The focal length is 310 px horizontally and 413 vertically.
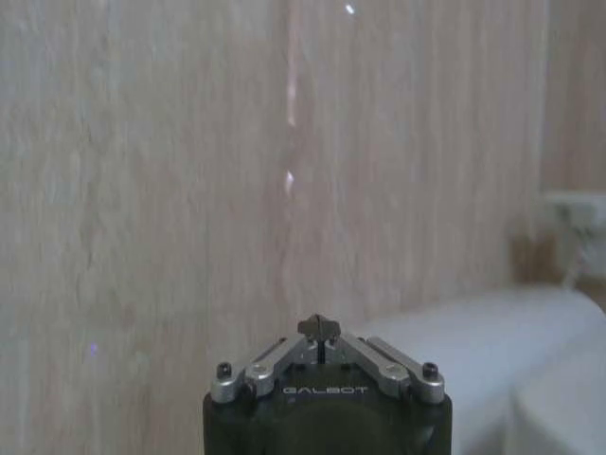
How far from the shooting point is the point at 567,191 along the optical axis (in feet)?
2.249

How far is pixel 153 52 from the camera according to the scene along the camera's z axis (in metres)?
0.264

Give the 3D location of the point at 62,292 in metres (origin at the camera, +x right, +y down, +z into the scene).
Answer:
(-0.187, 0.033, 0.233)

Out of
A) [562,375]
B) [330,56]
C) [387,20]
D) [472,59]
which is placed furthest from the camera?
[472,59]

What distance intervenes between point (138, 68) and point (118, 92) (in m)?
0.023

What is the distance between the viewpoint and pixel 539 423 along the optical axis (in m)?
0.166

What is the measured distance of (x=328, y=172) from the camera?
0.374m

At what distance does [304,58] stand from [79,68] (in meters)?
0.215

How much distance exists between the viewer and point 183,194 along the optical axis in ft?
0.922

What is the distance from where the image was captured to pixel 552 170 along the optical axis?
0.702 meters

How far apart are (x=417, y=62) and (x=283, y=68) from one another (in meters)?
0.238

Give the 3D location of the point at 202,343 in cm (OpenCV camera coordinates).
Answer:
(-10.1, 7.8, 29.3)

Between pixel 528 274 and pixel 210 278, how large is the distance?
2.441 ft

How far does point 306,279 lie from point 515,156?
22.55 inches

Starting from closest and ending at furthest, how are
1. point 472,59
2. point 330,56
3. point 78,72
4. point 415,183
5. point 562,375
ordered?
point 562,375, point 78,72, point 330,56, point 415,183, point 472,59

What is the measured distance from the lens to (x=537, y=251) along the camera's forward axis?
2.367 feet

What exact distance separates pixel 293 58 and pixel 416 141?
0.226 meters

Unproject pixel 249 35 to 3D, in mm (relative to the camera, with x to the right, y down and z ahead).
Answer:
(-59, -152, 312)

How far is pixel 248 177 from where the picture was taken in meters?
0.316

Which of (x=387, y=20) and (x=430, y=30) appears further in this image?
(x=430, y=30)

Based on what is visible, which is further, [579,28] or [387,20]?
[579,28]

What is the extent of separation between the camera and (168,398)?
276 millimetres

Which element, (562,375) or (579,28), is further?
(579,28)
